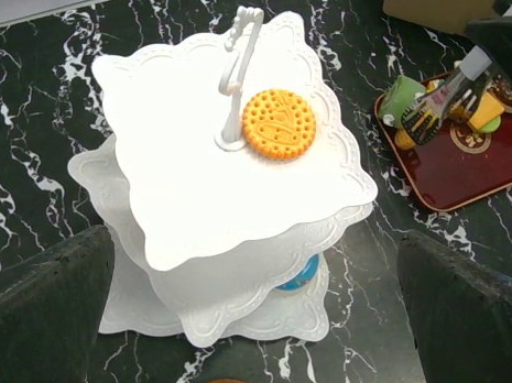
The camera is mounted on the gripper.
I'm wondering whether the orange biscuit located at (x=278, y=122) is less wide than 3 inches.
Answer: yes
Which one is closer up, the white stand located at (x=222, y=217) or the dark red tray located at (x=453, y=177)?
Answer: the white stand
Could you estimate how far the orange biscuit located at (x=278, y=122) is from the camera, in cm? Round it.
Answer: 30 centimeters
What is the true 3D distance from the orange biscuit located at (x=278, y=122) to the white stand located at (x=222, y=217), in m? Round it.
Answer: 0.07 meters
